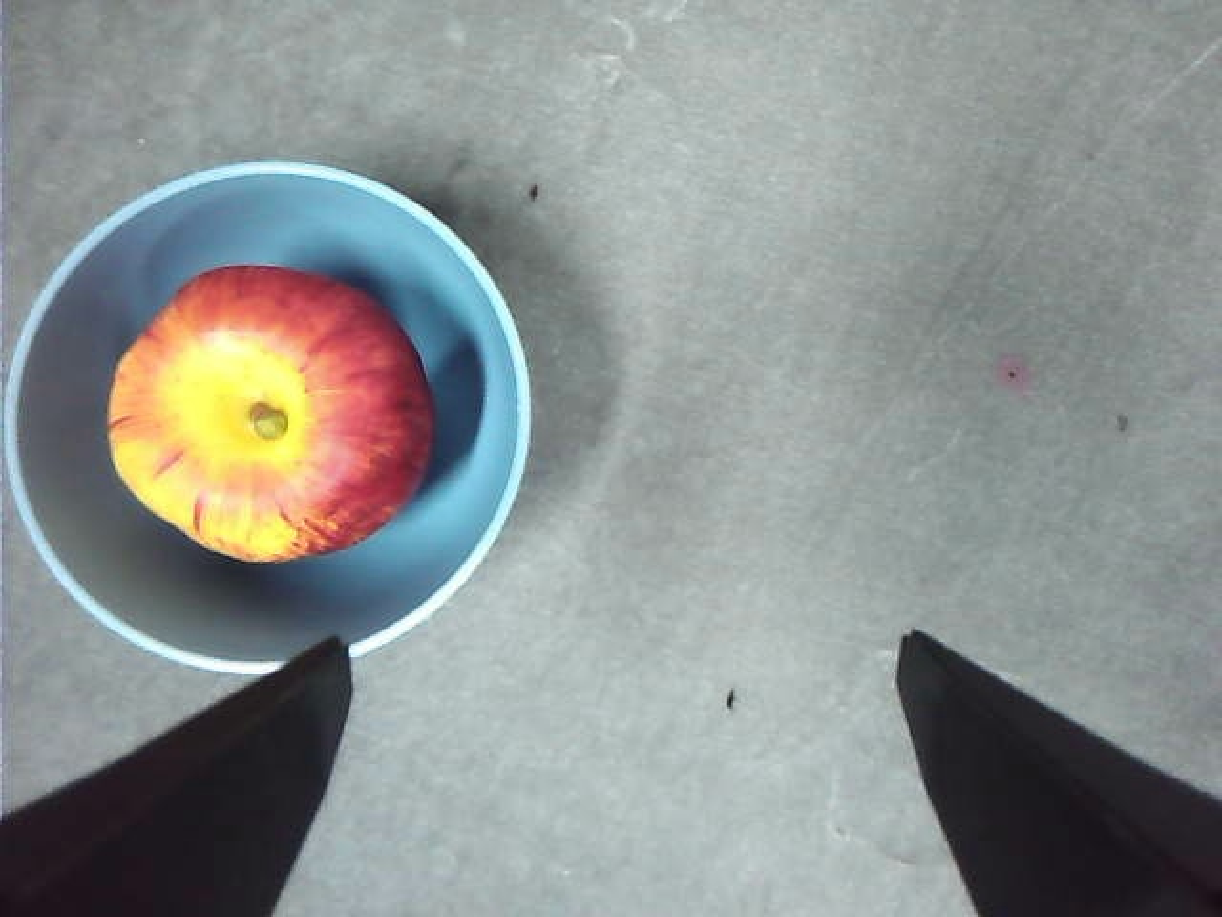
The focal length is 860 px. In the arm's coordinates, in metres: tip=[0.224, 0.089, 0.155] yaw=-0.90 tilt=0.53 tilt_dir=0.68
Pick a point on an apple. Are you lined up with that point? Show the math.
Apple: pixel (268, 411)
Going straight down, the gripper lands at: (629, 629)
Offset right in the image ≈ -0.081 m
Offset up in the image ≈ 0.050 m
Image right, in the arm's axes = (cos(yaw), sin(yaw)) = (cos(-0.90), sin(-0.90)) = (0.622, -0.783)
Image up, in the arm's axes = (-sin(yaw), cos(yaw)) = (0.783, 0.622)
Move = offset right · image right + offset up · image up = -0.081 · (0.622, -0.783) + 0.050 · (0.783, 0.622) = (-0.011, 0.095) m
Goal = tip + move = (0.224, 0.089) + (-0.011, 0.095) = (0.213, 0.184) m
Length of the move = √((-0.011)² + 0.095²) = 0.096 m
Lined up (within 0.02 m)? 0.096 ≥ 0.02, so no
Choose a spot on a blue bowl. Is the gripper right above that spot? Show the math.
Blue bowl: pixel (466, 335)
Going straight down, the gripper lands at: (629, 629)
Offset right in the image ≈ -0.045 m
Offset up in the image ≈ 0.079 m
Image right, in the arm's axes = (cos(yaw), sin(yaw)) = (cos(-0.90), sin(-0.90)) = (0.622, -0.783)
Image up, in the arm's axes = (-sin(yaw), cos(yaw)) = (0.783, 0.622)
Move = offset right · image right + offset up · image up = -0.045 · (0.622, -0.783) + 0.079 · (0.783, 0.622) = (0.034, 0.084) m
Goal = tip + move = (0.224, 0.089) + (0.034, 0.084) = (0.258, 0.173) m
Length of the move = √(0.034² + 0.084²) = 0.091 m
Lined up (within 0.02 m)? 0.091 ≥ 0.02, so no
